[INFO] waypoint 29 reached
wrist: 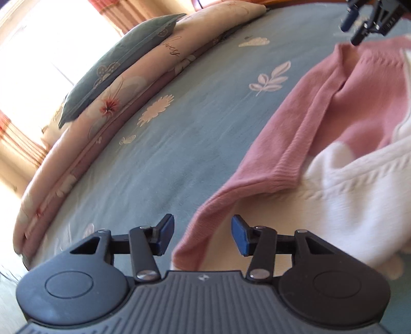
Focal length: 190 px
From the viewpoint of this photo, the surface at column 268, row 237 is 9.0 cm away.
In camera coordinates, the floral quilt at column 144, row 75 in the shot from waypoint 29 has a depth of 63.4 cm.
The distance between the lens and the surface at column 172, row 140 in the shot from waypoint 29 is 39.6 cm.
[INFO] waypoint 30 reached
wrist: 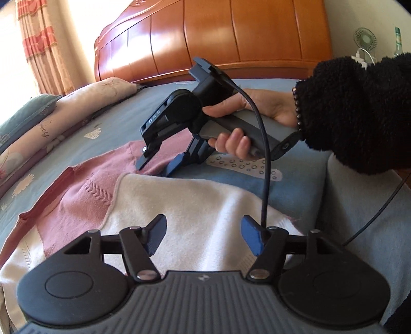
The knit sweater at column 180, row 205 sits 24.8 cm from the camera.
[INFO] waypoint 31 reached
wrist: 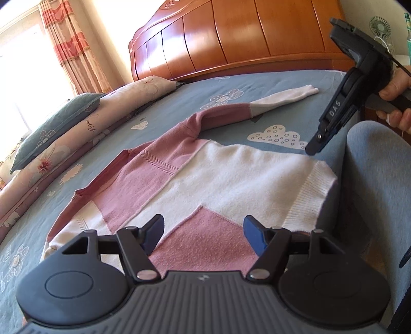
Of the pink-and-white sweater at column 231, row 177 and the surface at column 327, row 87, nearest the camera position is the pink-and-white sweater at column 231, row 177.
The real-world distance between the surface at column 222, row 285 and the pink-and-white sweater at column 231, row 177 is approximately 25.6 cm.
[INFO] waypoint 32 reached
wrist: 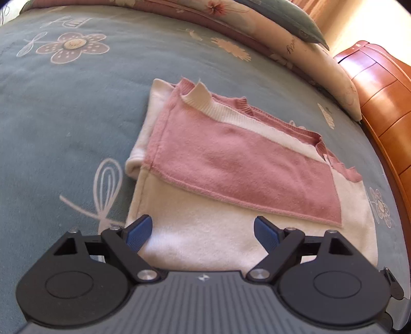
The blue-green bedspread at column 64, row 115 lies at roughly 17.8 cm from the camera.
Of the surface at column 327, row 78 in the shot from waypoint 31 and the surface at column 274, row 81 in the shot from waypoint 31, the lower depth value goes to the surface at column 327, row 78 in the shot from waypoint 31.
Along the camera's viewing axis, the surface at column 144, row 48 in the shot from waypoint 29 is 64.5 cm out.
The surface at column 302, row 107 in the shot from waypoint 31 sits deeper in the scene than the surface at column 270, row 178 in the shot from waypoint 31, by 12.9 cm.
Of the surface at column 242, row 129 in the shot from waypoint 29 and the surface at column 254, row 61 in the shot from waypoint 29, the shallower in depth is the surface at column 242, row 129 in the shot from waypoint 29.
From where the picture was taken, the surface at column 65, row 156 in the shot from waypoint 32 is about 15.6 cm away.
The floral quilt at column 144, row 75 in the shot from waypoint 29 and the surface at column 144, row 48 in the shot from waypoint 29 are 14.4 cm apart.
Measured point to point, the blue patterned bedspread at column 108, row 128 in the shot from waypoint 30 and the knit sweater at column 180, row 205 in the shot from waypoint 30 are 54.9 cm apart.
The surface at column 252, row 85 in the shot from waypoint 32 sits 40.5 cm from the camera.
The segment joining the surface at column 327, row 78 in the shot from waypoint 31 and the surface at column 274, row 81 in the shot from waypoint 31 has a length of 19.8 cm.
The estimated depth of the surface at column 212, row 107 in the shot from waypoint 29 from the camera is 38.6 cm.
